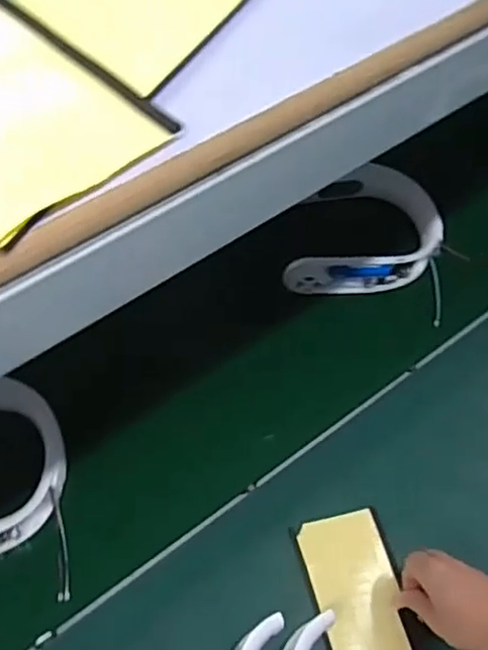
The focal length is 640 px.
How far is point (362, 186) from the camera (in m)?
0.780
